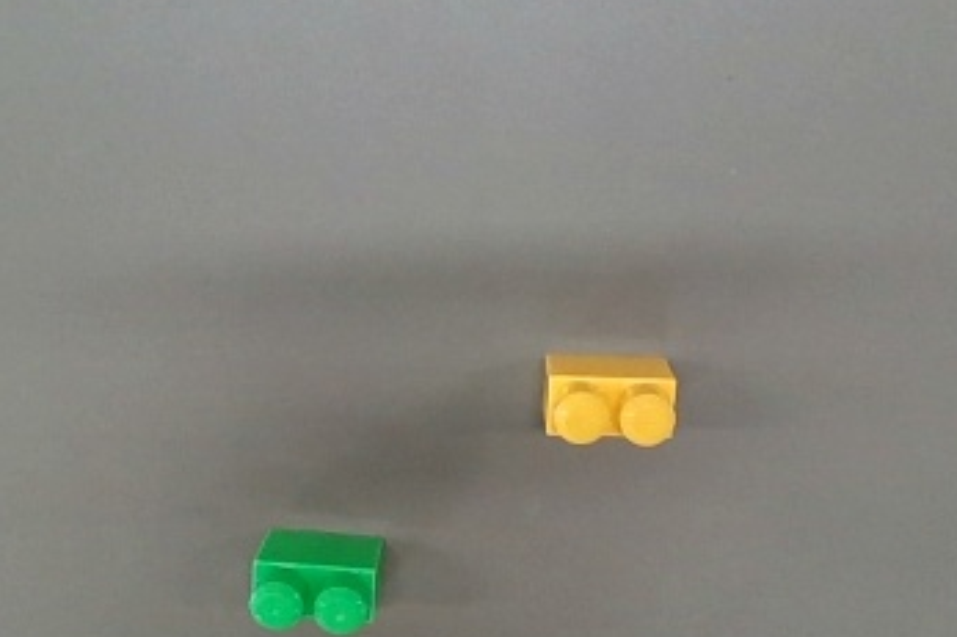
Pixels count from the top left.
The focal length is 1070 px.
Could you tell me whether the green brick would fit into a gap 6 centimetres wide?

Yes.

How long is the green brick from one end to the other? Reply in plain English.

My estimate is 6 centimetres.

the depth at the green brick? Reply in plain English.

That's 54 centimetres.

